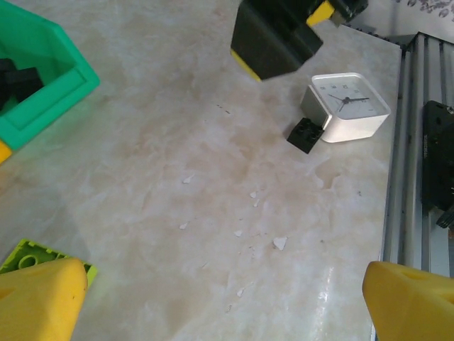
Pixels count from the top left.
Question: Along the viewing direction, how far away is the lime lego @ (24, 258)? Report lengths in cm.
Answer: 22.0 centimetres.

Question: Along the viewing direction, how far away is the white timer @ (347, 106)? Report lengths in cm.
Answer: 35.1 centimetres.

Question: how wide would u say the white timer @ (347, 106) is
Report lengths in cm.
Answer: 10.5 centimetres.

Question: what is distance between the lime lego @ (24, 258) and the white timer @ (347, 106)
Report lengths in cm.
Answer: 37.4 centimetres.

